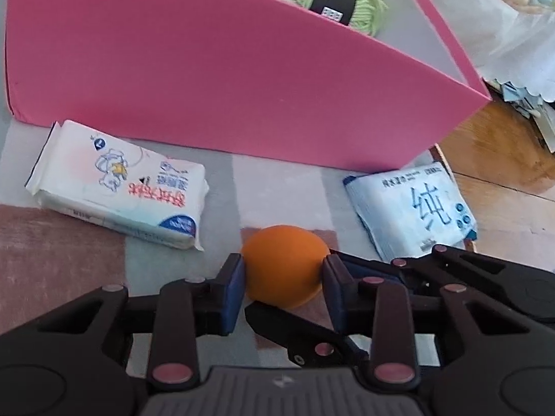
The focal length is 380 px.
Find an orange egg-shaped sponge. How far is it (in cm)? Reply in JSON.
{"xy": [284, 257], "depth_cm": 14.5}
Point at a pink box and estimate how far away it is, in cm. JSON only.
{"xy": [126, 43], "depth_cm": 14.2}
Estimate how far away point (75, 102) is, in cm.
16.4
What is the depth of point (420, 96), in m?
0.213
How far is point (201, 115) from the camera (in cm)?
19.5
